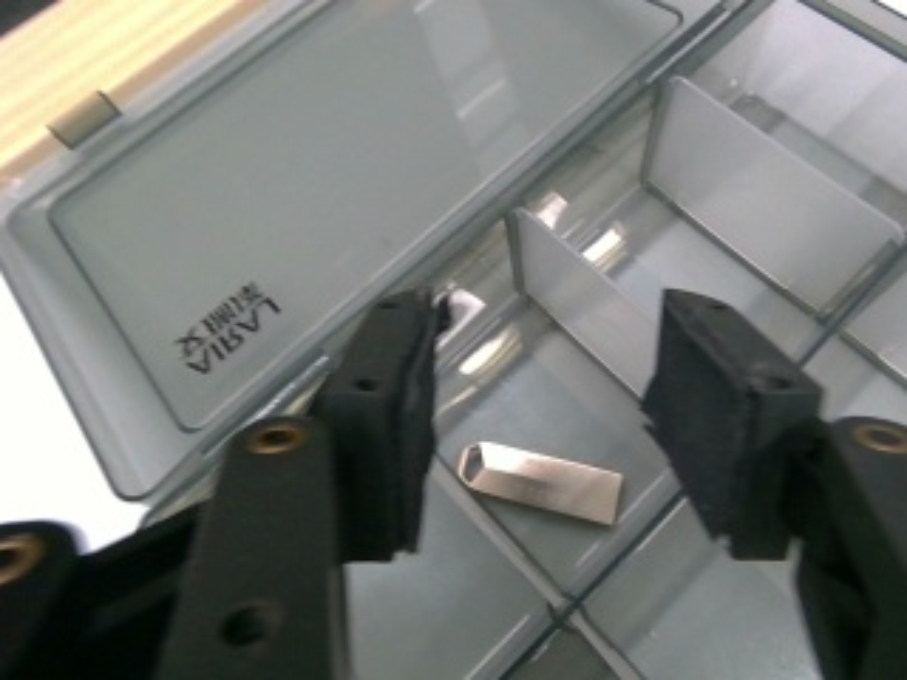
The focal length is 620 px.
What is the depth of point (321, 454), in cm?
6.9
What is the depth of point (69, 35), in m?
0.244
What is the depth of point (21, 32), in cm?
24.8
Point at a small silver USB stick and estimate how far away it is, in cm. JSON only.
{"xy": [539, 483], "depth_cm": 14.4}
